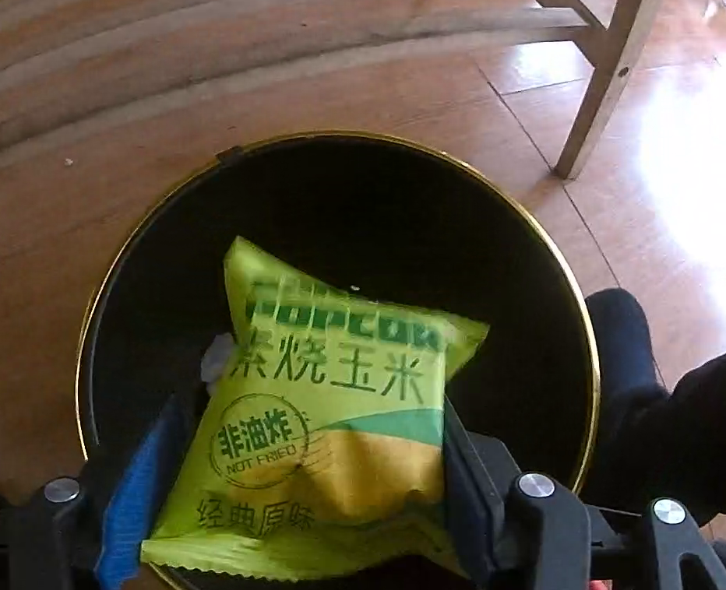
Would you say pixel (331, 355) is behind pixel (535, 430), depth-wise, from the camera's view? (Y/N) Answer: N
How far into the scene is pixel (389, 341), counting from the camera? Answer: 0.11 m or so.
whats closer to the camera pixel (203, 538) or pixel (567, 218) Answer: Going with pixel (203, 538).
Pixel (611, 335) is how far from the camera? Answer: I'd say 0.45 m.
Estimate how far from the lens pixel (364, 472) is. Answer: 0.09 m or so.
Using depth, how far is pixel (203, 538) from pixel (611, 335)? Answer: They're about 0.46 m apart.
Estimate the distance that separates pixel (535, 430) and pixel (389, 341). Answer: About 0.18 m, straight-line.
